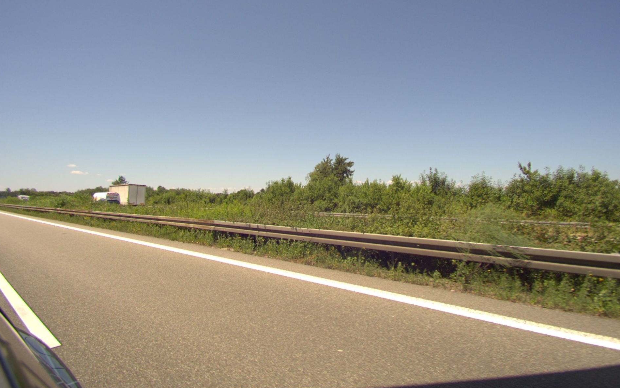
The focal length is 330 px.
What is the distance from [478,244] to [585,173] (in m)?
27.8

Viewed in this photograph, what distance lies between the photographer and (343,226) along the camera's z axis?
7.04 m

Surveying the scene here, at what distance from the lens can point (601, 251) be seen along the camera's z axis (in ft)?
14.3

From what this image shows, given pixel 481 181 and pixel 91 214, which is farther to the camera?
pixel 481 181

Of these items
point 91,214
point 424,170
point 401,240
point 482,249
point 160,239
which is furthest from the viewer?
point 424,170

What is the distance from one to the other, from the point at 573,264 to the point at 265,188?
45.4 metres

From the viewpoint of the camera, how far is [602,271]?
169 inches

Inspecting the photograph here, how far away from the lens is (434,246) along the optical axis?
5.75 meters

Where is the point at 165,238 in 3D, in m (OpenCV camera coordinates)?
(-5.12, 1.54, 11.41)

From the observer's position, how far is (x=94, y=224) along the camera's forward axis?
16.6 m

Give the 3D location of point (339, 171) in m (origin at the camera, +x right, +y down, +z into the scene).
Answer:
(5.25, -3.97, 58.91)

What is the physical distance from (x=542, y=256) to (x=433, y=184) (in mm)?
29738

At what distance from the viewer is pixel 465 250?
5.35 m

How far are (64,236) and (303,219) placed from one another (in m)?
9.70

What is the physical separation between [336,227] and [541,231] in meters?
3.76

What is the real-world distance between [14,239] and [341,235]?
1216 cm

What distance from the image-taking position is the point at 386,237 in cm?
626

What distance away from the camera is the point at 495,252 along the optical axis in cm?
509

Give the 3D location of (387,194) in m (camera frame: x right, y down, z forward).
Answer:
(8.07, 0.01, 34.22)

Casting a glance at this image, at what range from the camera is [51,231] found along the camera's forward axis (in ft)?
47.8

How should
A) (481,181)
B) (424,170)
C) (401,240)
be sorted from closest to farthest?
(401,240) < (481,181) < (424,170)

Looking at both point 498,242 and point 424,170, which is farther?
point 424,170

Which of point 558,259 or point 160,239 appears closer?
point 558,259
